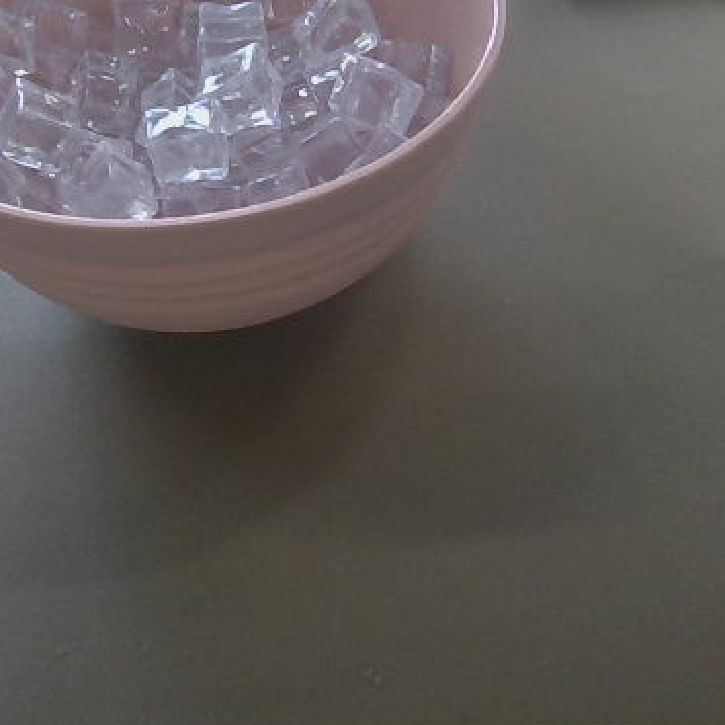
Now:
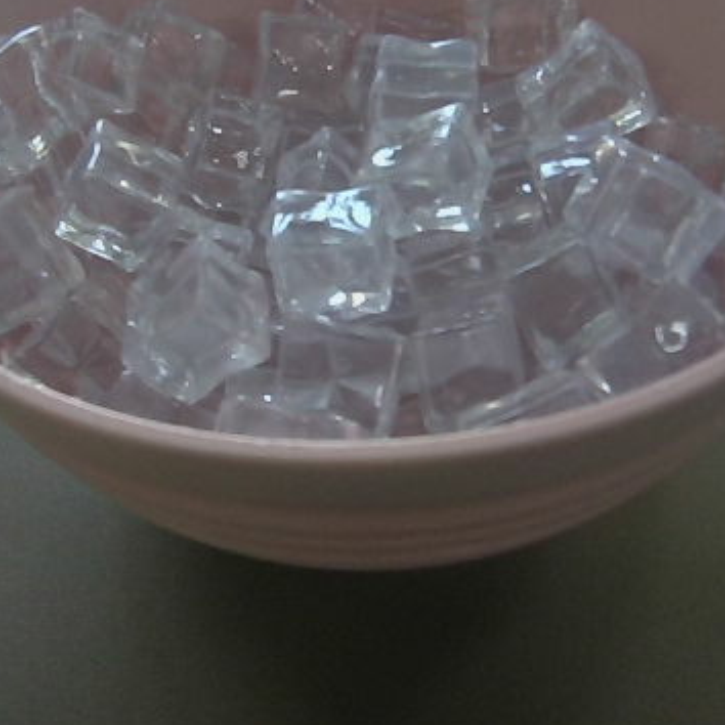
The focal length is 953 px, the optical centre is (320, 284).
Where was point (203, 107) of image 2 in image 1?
[81, 64]
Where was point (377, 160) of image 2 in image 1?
[207, 85]
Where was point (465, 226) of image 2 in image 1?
[269, 121]
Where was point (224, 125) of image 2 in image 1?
[98, 75]
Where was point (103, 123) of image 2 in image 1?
[20, 79]
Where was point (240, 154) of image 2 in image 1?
[113, 93]
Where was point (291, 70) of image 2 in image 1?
[140, 33]
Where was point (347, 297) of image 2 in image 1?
[200, 172]
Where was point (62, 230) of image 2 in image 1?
[6, 153]
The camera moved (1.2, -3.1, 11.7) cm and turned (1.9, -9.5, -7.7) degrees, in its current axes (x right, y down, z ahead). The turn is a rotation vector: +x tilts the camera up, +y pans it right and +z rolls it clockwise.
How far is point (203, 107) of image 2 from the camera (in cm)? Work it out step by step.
Match in image 1: (81, 64)
Lens distortion: small
Corrected for the turn = (81, 64) rotated by (-1.9, 9.5, 7.7) degrees = (273, 83)
Parallax in x = 273 − 203 = 70 px
Pixels from centre = 273 − 320 = -47 px
Depth = (focal length × move right − pixels from centre × move ahead) / parallax = (953 × 1.2 − (-47) × 11.7) / 70 = (1143.6 − (-549.9)) / 70 = 1693.5 / 70 = 24.2 cm
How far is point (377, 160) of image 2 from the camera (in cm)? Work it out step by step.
Match in image 1: (207, 85)
Lens distortion: small
Corrected for the turn = (207, 85) rotated by (-1.9, 9.5, 7.7) degrees = (391, 116)
Parallax in y = 116 − 160 = -44 px
Pixels from centre = 116 − 284 = -168 px
Depth = (focal length × move down − pixels from centre × move ahead) / parallax = (953 × (-3.1) − (-168) × 11.7) / (-44) = (-2954.3 − (-1965.6)) / (-44) = -988.7 / (-44) = 22.5 cm
